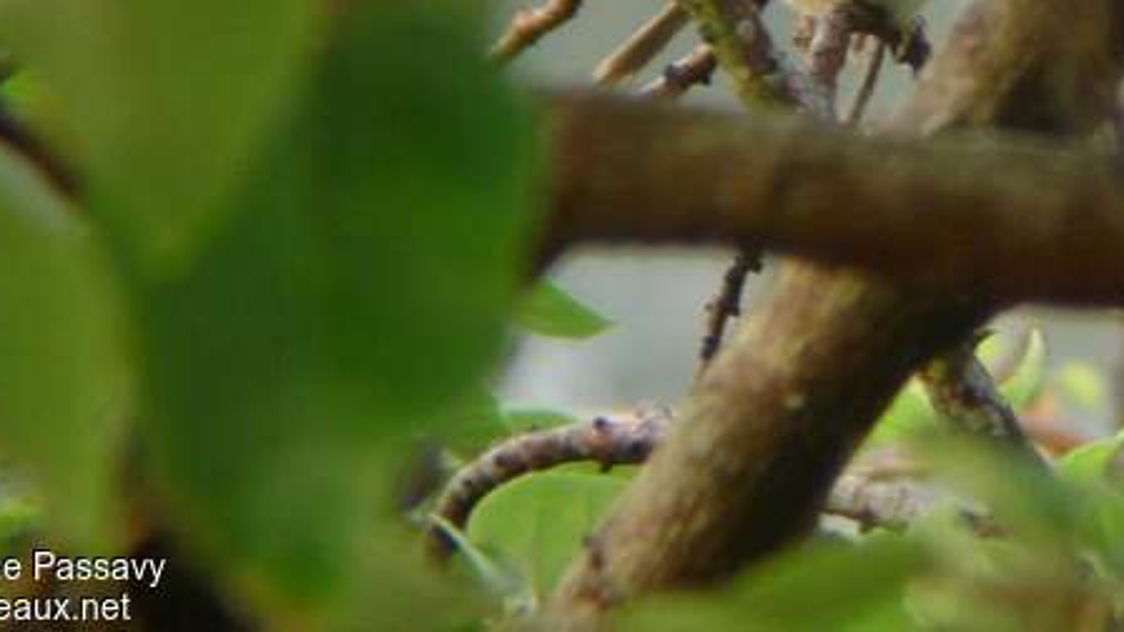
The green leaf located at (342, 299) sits 489 millimeters from the camera.
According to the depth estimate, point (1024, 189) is 521 millimeters from the camera.
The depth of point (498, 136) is 490 millimeters.
